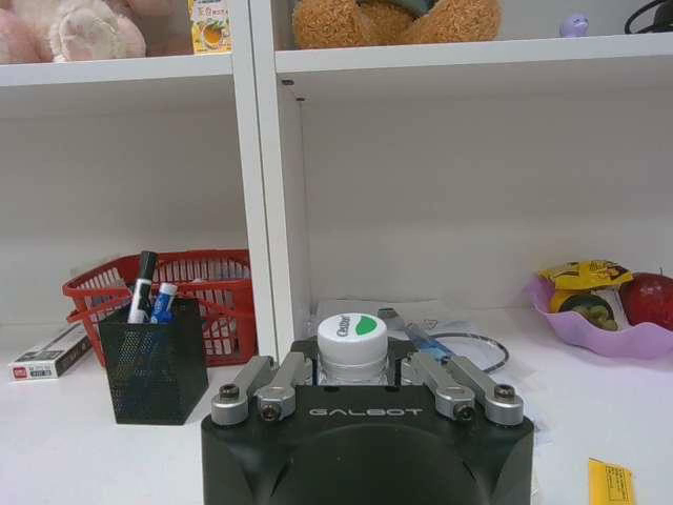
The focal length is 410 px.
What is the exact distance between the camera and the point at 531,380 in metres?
0.462

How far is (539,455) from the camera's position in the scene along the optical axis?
1.150ft

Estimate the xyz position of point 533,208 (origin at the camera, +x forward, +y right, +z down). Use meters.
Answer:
(0.631, 0.308, -0.071)

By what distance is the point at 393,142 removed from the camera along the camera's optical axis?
2.003ft

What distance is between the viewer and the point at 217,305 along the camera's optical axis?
0.479m

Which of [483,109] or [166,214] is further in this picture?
[166,214]

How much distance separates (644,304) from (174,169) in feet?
2.213

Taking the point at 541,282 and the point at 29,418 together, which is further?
the point at 541,282

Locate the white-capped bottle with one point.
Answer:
(352,342)

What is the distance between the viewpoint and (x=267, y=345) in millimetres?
435

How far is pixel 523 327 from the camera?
59.4 centimetres

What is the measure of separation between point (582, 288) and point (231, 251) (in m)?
0.497

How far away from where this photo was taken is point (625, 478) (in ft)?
1.049

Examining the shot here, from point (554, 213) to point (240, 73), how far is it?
0.508m

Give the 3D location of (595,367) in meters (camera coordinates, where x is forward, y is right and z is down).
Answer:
(0.481, 0.309, 0.132)

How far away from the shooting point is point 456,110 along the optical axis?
59.7cm

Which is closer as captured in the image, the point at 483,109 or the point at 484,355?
the point at 484,355

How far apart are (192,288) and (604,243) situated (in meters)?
0.610
